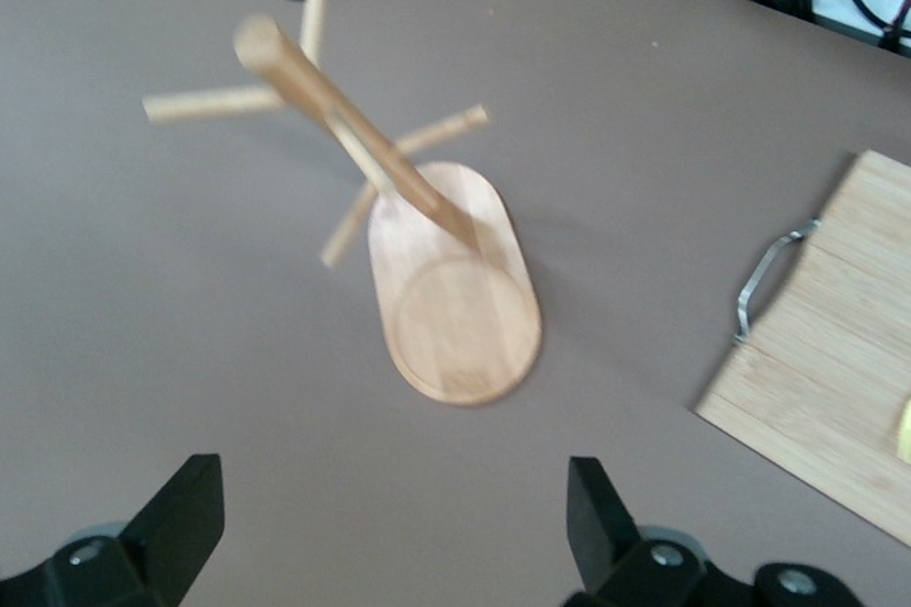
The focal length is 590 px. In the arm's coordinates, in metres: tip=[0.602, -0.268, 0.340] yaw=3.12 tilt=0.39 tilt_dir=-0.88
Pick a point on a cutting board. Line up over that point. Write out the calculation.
Cutting board: pixel (814, 389)
Spot straight below the gripper: (528, 421)
Offset right in the picture ≈ 0.212 m
Offset up in the picture ≈ 0.022 m
Picture right, in the arm's axes = (cos(yaw), sin(yaw)) = (cos(3.12), sin(3.12)) = (-1.000, 0.022)
Picture up, in the arm's axes = (-sin(yaw), cos(yaw)) = (-0.022, -1.000)
Move = offset right · picture right + offset up · picture up = 0.212 · (-1.000, 0.022) + 0.022 · (-0.022, -1.000) = (-0.212, -0.017) m
Target = tip + move = (0.602, -0.268) + (-0.212, -0.017) = (0.390, -0.285) m
Distance to move = √((-0.212)² + (-0.017)²) = 0.213 m
Lined up before the move (within 0.02 m)? 0.213 ≥ 0.02, so no
